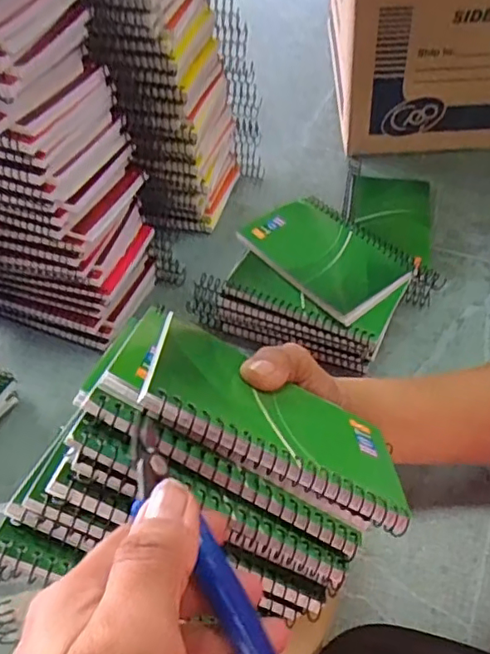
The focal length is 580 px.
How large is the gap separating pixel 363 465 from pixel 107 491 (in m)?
0.117

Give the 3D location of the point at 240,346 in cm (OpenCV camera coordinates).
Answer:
(-0.2, 1.9, 50.6)

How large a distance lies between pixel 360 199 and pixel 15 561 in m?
0.459

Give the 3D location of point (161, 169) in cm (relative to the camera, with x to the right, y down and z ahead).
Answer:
(-7.0, -13.6, 54.9)

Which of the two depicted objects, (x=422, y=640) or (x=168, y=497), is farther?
(x=422, y=640)

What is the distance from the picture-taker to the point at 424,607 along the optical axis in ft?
1.155

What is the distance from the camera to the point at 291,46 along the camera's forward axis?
2.559ft

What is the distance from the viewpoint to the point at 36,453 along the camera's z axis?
459 millimetres

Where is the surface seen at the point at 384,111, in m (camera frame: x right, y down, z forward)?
(0.144, -0.214, 0.606)

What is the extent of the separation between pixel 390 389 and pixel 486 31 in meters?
0.371

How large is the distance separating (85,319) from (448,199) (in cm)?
36.8

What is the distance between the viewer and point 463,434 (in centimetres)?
34.7

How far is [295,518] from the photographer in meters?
0.238

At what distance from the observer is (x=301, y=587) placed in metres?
0.252

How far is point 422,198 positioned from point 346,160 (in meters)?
0.098

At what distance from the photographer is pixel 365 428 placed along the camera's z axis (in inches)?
12.06

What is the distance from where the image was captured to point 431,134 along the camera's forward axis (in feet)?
2.012

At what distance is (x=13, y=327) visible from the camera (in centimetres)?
54.4

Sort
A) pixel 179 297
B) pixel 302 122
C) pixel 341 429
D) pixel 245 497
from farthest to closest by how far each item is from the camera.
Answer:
pixel 302 122 > pixel 179 297 > pixel 341 429 > pixel 245 497

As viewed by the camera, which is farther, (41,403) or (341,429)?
(41,403)

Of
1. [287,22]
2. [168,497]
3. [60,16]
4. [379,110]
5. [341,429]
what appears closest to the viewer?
[168,497]

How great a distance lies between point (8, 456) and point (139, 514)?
32.4 centimetres

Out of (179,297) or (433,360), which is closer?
(433,360)
